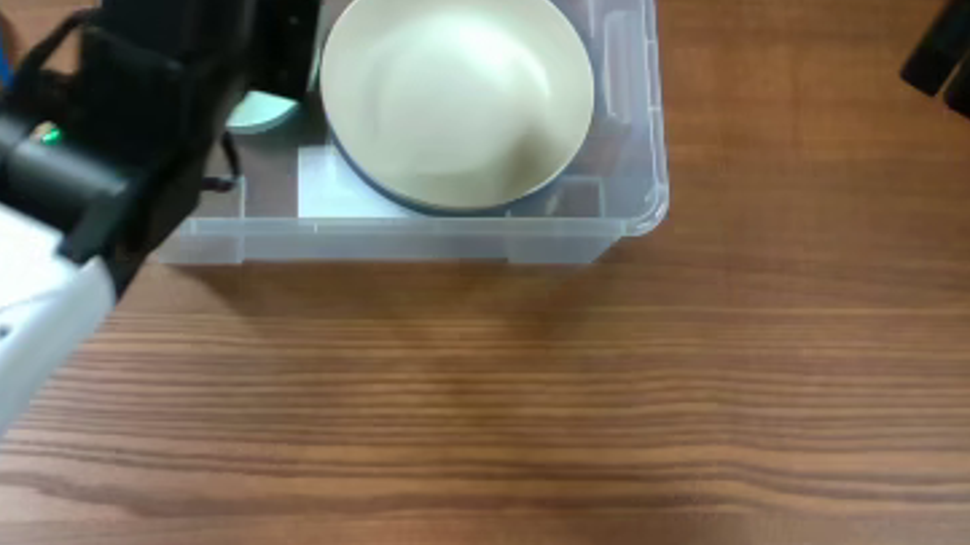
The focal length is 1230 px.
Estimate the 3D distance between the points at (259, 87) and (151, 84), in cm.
14.3
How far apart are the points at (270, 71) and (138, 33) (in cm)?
14.8
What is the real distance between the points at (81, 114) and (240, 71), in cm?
10.6
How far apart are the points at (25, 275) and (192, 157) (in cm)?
8.6
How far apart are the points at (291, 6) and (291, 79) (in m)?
0.041
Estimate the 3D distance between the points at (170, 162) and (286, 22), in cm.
14.7
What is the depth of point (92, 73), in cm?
51.0
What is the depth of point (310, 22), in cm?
61.3
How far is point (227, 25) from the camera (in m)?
0.512
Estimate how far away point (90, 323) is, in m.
0.486
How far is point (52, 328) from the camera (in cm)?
46.0
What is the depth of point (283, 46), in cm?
62.4
